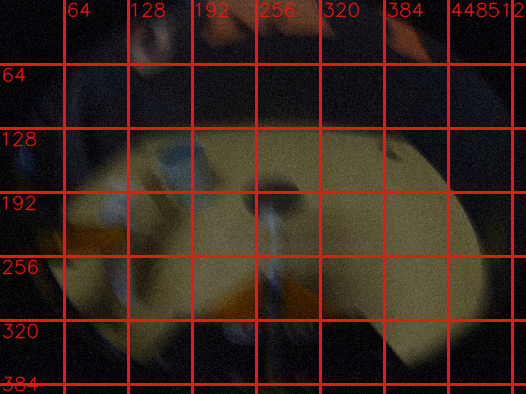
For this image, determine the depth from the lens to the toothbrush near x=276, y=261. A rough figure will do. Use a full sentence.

From the viewpoint of this photo, the toothbrush near x=276, y=261 is 15 cm away.

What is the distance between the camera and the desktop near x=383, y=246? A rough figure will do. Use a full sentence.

The desktop near x=383, y=246 has a depth from the camera of 18 cm.

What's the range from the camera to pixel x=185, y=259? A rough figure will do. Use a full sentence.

Looking through the camera, pixel x=185, y=259 is about 19 cm away.

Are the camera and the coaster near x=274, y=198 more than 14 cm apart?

yes

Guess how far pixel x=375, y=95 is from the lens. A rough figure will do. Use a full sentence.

The camera sees pixel x=375, y=95 at a depth of 34 cm.

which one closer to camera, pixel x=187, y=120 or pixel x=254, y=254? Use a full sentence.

Looking at pixel x=187, y=120 and pixel x=254, y=254, the camera sits closer to pixel x=254, y=254.

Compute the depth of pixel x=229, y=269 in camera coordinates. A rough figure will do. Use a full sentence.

Pixel x=229, y=269 has a depth from the camera of 18 cm.

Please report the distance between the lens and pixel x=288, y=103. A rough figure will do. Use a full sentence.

The estimated depth of pixel x=288, y=103 from the camera is 46 cm.

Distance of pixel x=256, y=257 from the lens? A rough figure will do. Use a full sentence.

Judging by eye, pixel x=256, y=257 is 19 cm from the camera.

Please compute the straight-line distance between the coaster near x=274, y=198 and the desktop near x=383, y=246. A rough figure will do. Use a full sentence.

The segment joining the coaster near x=274, y=198 and the desktop near x=383, y=246 has a length of 18 cm.

